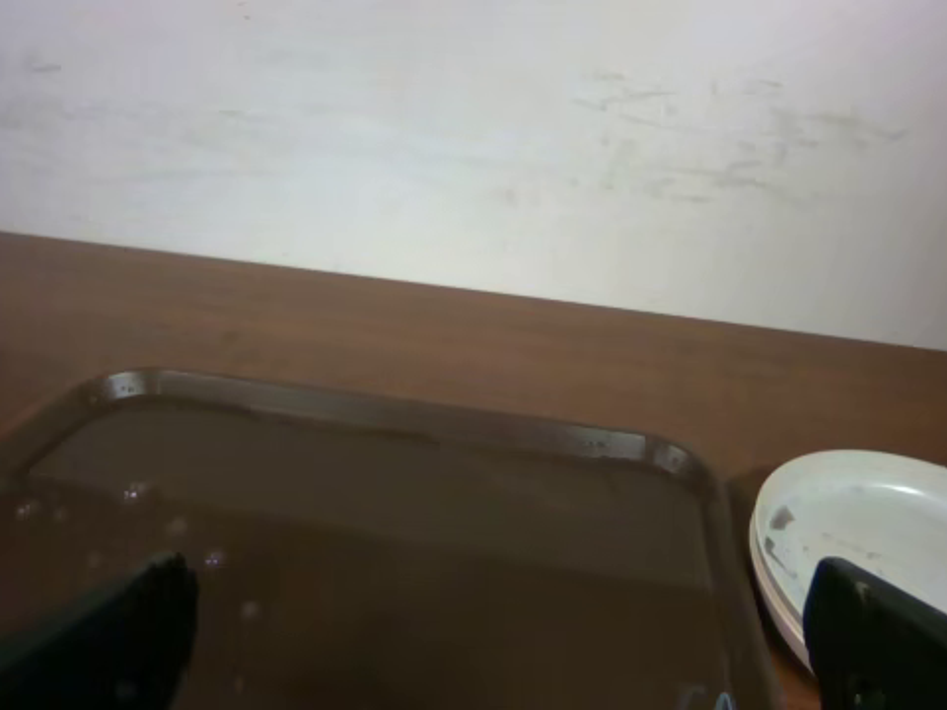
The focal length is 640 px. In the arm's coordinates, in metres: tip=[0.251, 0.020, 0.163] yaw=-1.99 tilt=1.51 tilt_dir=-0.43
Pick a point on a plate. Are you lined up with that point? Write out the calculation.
Plate: at (886, 511)
Where the gripper would land, going straight down: below the image
Error right in the image ≈ 0.229 m
Error up in the image ≈ 0.208 m
Image right, in the arm's axes = (cos(yaw), sin(yaw)) = (cos(-1.99), sin(-1.99)) = (-0.407, -0.913)
Image up, in the arm's axes = (-sin(yaw), cos(yaw)) = (0.913, -0.407)
Move = error right * image right + error up * image up = 0.229 * (-0.407, -0.913) + 0.208 * (0.913, -0.407) = (0.097, -0.294) m
New position = tip + move = (0.251, 0.020) + (0.097, -0.294) = (0.348, -0.274) m
Distance to move = sqrt(0.097^2 + (-0.294)^2) = 0.310 m
Lined up (within 0.02 m)? 0.310 >= 0.02, so no
